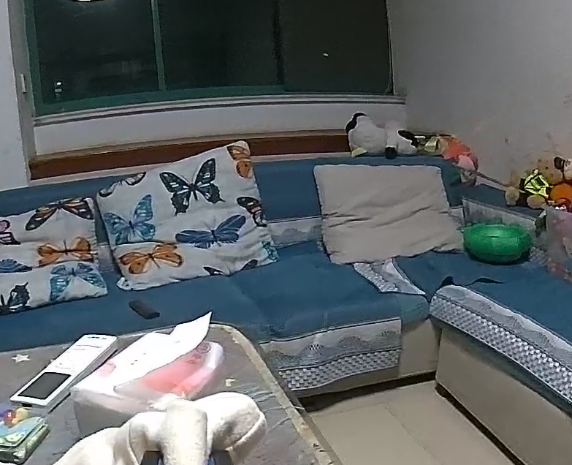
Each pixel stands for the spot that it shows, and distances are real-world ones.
point <425, 267> to point <560, 250> dist - 0.52 metres
farthest of point <378, 232> and point <560, 250> - point <378, 232>
nearer the camera, point <168, 112> or point <425, 267> - point <425, 267>
Euclidean distance point <498, 273> to point <378, 232> - 0.54 metres
camera range to point <258, 295> - 1.76 metres
point <167, 199> depth estimate - 2.01 metres
depth at point <498, 273> - 1.84 metres
